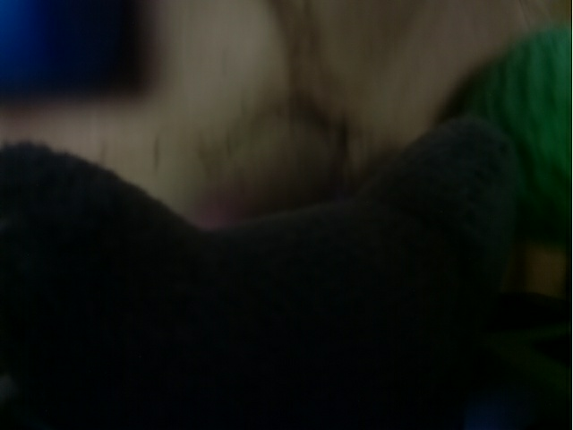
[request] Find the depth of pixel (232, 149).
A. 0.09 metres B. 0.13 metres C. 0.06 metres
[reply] C
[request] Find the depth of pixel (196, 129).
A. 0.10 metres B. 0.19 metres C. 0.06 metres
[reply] C
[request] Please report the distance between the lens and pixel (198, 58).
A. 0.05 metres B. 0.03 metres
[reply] A
